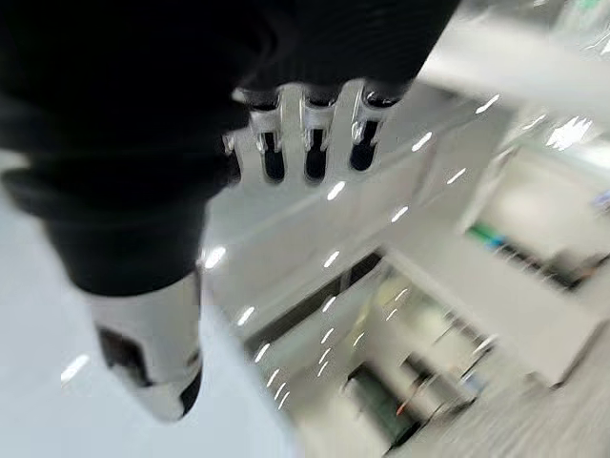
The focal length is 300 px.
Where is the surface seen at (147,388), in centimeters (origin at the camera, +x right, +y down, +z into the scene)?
(-5.9, 6.1, 12.5)

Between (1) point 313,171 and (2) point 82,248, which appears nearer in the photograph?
(2) point 82,248

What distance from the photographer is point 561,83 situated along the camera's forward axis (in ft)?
4.55

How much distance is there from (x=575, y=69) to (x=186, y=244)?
198.7cm

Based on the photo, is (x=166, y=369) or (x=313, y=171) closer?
(x=166, y=369)

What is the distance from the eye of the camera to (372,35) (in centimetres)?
6.3

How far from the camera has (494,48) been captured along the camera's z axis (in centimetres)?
148.7

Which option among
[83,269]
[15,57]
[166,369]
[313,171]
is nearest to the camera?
[15,57]

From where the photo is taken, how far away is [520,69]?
145.9 centimetres

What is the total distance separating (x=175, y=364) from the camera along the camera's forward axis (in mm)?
123

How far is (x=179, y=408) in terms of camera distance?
0.468 feet

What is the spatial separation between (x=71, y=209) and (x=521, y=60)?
2008 millimetres

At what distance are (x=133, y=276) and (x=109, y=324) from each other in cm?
1.9

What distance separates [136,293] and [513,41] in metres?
2.01

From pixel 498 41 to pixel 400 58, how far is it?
195.7cm

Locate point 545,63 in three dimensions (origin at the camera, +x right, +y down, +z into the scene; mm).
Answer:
(1199, -839, 1390)

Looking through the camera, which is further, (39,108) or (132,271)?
(132,271)

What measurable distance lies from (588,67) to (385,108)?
190.3cm

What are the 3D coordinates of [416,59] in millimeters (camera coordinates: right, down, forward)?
(31, -45, 74)

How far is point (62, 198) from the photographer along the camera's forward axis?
5.2 centimetres

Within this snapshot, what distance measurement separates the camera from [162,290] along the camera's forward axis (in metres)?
0.07

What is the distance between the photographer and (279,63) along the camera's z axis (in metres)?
0.07

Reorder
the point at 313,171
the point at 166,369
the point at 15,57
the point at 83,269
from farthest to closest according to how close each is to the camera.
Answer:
the point at 313,171, the point at 166,369, the point at 83,269, the point at 15,57
